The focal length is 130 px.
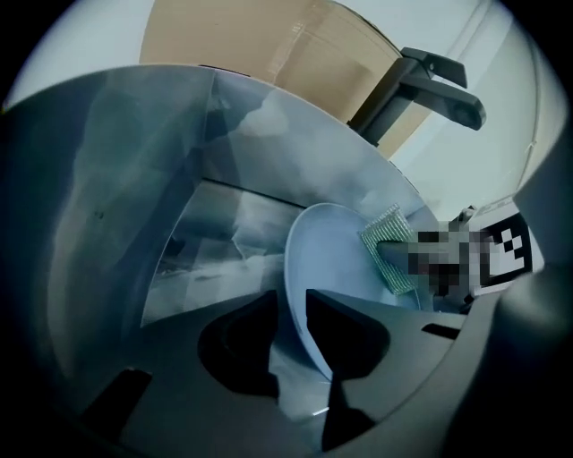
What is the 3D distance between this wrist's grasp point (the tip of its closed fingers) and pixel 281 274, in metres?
0.033

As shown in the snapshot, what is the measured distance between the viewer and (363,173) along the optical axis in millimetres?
168

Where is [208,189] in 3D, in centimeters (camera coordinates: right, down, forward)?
(-10.7, -5.0, 16.0)

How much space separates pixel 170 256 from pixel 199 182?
0.104 metres

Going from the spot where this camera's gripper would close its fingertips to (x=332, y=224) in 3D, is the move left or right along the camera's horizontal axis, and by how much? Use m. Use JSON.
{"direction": "right", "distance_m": 0.057}

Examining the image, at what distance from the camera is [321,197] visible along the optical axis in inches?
8.05

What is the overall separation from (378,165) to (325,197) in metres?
0.089

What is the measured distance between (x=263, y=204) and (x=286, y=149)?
80 millimetres

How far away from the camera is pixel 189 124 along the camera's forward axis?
82 millimetres

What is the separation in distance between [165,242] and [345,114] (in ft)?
1.122

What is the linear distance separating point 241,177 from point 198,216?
2.93 inches

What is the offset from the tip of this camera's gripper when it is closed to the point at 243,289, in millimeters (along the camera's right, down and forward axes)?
(-49, 3, 2)

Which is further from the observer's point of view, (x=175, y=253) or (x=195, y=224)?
(x=195, y=224)

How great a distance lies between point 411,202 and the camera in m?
0.215

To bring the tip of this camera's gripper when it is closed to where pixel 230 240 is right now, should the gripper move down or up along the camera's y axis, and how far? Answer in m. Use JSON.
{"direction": "up", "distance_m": 0.039}

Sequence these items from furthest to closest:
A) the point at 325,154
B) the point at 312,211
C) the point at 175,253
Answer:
the point at 312,211
the point at 325,154
the point at 175,253

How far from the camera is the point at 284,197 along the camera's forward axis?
0.201 meters

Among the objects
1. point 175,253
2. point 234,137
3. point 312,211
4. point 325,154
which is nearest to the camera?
point 175,253

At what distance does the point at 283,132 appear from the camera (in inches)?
4.97

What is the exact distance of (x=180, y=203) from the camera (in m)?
0.117

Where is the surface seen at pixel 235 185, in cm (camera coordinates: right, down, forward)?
(-7.6, -5.8, 17.9)

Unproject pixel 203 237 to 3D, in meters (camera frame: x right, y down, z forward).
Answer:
(-0.086, 0.011, 0.123)

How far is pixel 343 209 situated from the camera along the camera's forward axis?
0.214 meters

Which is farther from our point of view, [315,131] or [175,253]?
[315,131]

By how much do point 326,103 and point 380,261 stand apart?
0.292 metres

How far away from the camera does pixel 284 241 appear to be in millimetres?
166
